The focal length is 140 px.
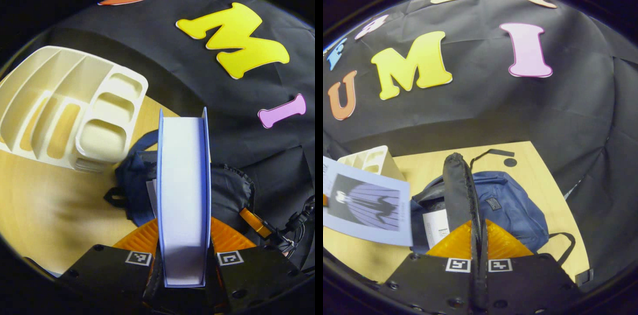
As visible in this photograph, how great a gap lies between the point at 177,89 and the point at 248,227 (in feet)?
1.954

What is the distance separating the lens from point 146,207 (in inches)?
14.63

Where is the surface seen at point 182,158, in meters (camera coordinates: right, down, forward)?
(0.020, 0.001, 0.112)

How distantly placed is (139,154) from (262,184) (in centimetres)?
73.7

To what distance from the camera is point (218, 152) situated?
27.35 inches

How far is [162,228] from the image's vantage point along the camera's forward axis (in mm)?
100

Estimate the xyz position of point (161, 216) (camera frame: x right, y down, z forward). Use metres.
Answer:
(0.001, 0.054, 0.103)

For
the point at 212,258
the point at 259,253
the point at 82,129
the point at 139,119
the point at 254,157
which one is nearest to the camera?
the point at 259,253

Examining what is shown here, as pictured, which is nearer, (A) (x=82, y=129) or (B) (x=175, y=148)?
(B) (x=175, y=148)

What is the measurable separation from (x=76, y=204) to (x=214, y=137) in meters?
0.690

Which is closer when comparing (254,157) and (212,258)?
(212,258)

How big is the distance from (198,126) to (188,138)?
0.015m

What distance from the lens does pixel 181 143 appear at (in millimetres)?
115

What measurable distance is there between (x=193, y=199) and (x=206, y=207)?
13 mm

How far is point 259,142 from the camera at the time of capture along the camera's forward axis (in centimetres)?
62.6

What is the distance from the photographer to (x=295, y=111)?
1.191 ft

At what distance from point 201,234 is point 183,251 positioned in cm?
2.5

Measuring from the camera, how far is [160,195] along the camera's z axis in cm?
10.7

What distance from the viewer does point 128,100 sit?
25.6 cm

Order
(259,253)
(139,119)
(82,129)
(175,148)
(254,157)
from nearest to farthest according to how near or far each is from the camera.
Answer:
(259,253), (175,148), (82,129), (139,119), (254,157)

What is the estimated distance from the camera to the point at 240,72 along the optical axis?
0.329 meters

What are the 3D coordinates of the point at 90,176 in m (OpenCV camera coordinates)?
(-0.176, 0.054, 0.328)

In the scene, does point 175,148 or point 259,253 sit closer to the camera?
point 259,253
